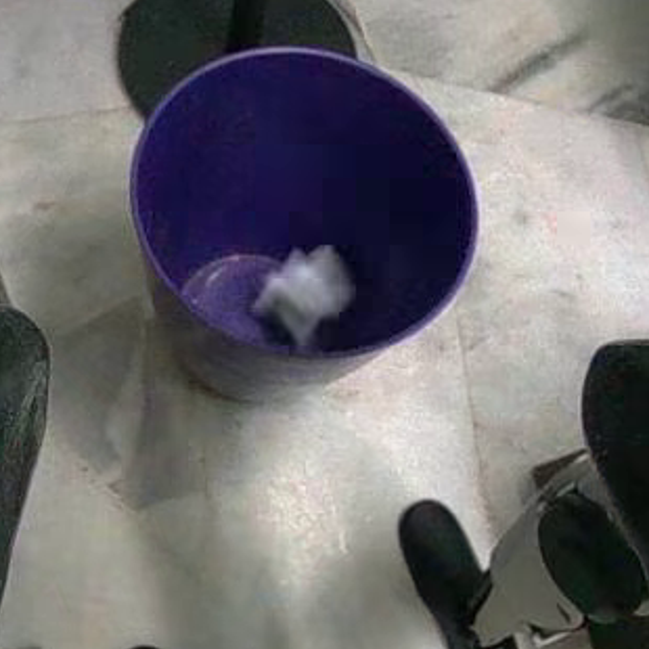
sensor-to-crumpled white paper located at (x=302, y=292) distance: 85.0 centimetres.
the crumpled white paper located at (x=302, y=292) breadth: 8.9 centimetres.
